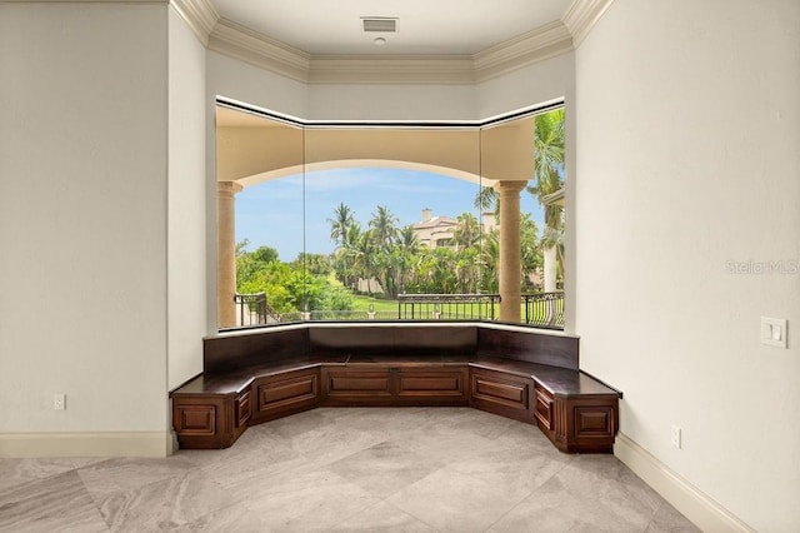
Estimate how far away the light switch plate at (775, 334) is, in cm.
195.9
